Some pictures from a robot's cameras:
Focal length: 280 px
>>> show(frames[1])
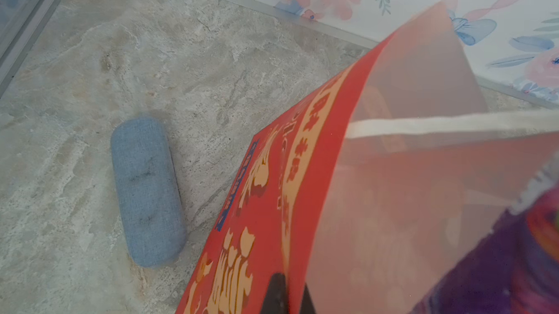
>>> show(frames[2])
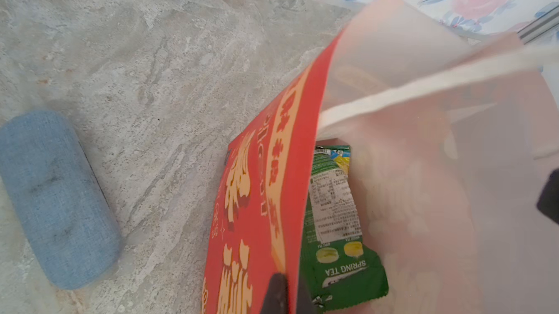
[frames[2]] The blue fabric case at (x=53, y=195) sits 244 millimetres from the camera.
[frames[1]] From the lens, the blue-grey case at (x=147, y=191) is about 306 millimetres away.
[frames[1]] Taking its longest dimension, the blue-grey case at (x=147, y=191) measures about 159 millimetres.
